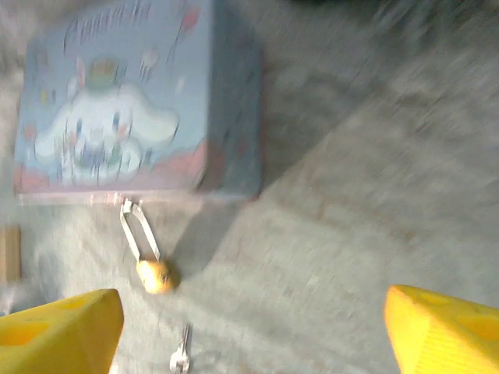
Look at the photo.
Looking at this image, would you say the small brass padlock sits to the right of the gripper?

No.

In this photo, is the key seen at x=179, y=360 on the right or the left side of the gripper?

Left.

